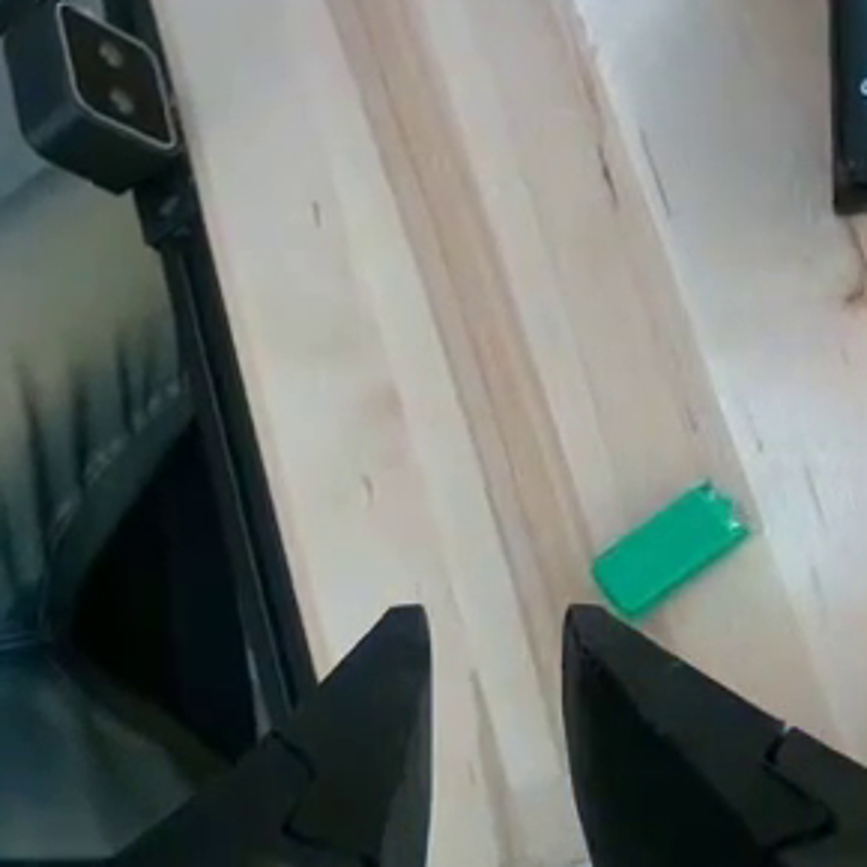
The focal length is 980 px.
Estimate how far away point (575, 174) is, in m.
0.282
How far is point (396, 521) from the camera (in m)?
0.300
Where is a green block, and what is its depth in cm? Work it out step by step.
Pixel: (668, 548)
Edge pixels: (644, 517), (691, 579)
Apparent size = √((691 − 644)² + (579 − 517)²) = 78 px
True size ≈ 1.9 cm
Depth = focal length × true size / apparent size = 980 × 1.9 / 78 = 23.9 cm
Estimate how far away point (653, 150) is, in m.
0.273
